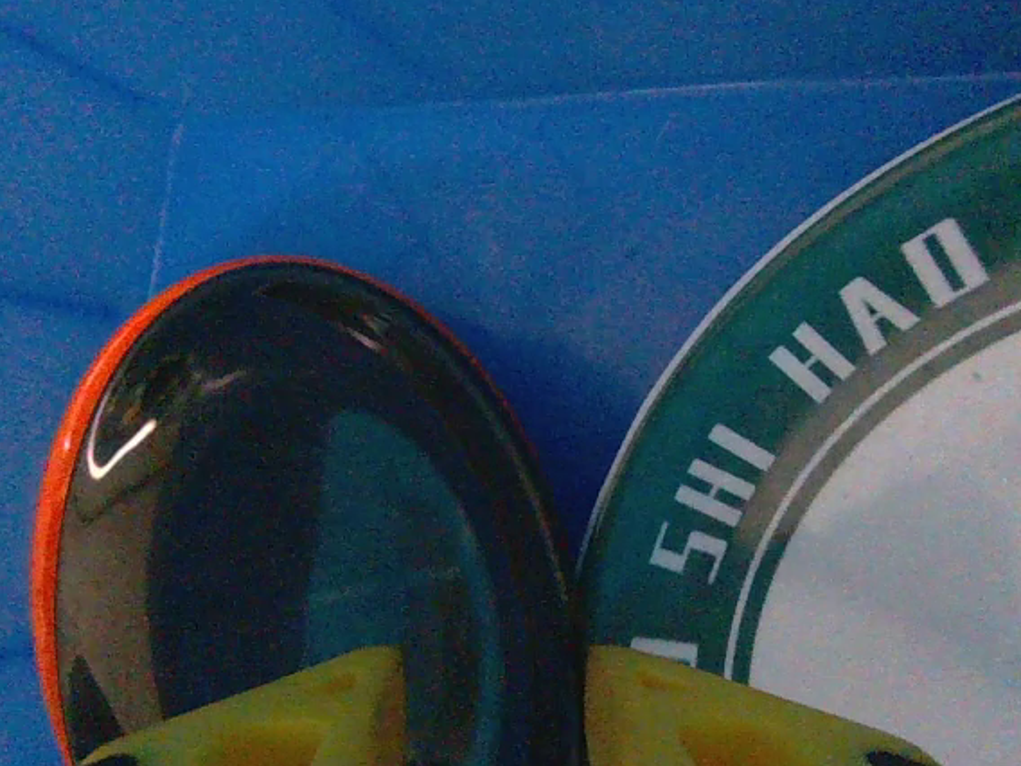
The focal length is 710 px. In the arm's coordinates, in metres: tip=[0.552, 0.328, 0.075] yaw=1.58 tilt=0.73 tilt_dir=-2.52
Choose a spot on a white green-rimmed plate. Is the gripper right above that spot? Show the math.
White green-rimmed plate: pixel (842, 432)
Going straight down, the gripper lands at: (546, 656)
Error right in the picture ≈ 0.042 m
Error up in the picture ≈ 0.034 m
Picture right, in the arm's axes = (cos(yaw), sin(yaw)) = (cos(1.58), sin(1.58)) = (-0.009, 1.000)
Picture up, in the arm's axes = (-sin(yaw), cos(yaw)) = (-1.000, -0.009)
Move = error right * picture right + error up * picture up = 0.042 * (-0.009, 1.000) + 0.034 * (-1.000, -0.009) = (-0.034, 0.042) m
New position = tip + move = (0.552, 0.328) + (-0.034, 0.042) = (0.518, 0.370) m
Length of the move = sqrt((-0.034)^2 + 0.042^2) = 0.054 m
Lined up (within 0.02 m)? 0.054 >= 0.02, so no
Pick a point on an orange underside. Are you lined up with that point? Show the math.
Orange underside: pixel (60, 504)
Going straight down, the gripper lands at: (546, 656)
Error right in the picture ≈ -0.119 m
Error up in the picture ≈ 0.024 m
Picture right, in the arm's axes = (cos(yaw), sin(yaw)) = (cos(1.58), sin(1.58)) = (-0.009, 1.000)
Picture up, in the arm's axes = (-sin(yaw), cos(yaw)) = (-1.000, -0.009)
Move = error right * picture right + error up * picture up = -0.119 * (-0.009, 1.000) + 0.024 * (-1.000, -0.009) = (-0.023, -0.119) m
New position = tip + move = (0.552, 0.328) + (-0.023, -0.119) = (0.529, 0.209) m
Length of the move = sqrt((-0.023)^2 + (-0.119)^2) = 0.121 m
Lined up (within 0.02 m)? 0.121 >= 0.02, so no
